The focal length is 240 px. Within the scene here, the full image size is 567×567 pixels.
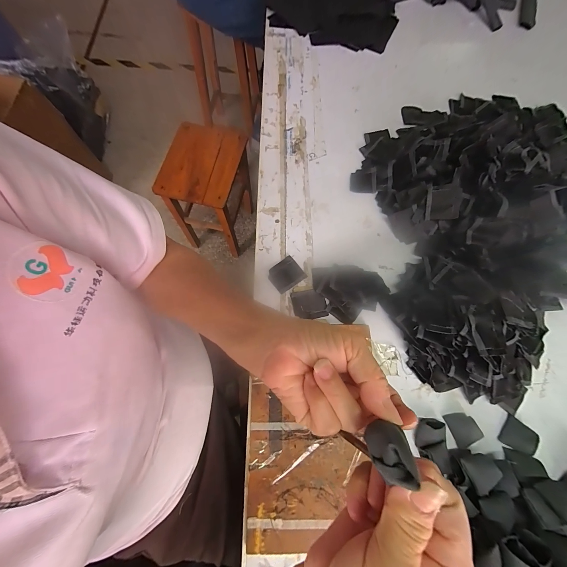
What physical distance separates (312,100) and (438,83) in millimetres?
303

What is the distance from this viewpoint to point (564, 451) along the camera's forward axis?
0.351 meters

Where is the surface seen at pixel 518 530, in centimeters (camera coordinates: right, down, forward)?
(27.1, 28.4, 28.1)

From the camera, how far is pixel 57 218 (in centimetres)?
16.1

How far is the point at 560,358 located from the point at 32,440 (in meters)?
0.648

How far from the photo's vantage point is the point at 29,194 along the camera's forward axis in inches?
5.84

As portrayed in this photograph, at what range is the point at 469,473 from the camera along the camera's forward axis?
0.315 metres

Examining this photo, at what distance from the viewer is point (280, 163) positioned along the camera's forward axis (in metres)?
0.484

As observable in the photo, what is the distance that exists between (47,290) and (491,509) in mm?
497

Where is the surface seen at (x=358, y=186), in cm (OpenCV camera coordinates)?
(14.7, -18.9, 47.6)

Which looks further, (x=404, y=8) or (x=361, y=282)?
(x=404, y=8)

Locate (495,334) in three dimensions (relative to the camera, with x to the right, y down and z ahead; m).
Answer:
(0.281, 0.067, 0.323)

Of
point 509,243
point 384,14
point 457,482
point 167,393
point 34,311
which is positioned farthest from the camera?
point 384,14

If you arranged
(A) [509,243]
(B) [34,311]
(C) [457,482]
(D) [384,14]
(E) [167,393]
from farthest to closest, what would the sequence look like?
(D) [384,14], (A) [509,243], (C) [457,482], (E) [167,393], (B) [34,311]

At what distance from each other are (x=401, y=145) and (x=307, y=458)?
0.555 meters

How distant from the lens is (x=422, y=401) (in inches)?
14.29

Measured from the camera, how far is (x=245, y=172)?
42.60 inches

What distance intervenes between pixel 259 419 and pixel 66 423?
8.86 inches

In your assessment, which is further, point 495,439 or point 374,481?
point 495,439

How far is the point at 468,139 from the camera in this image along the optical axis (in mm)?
414

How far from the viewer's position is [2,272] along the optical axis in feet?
0.416

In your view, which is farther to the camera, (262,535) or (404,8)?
(404,8)

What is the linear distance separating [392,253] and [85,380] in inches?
17.35
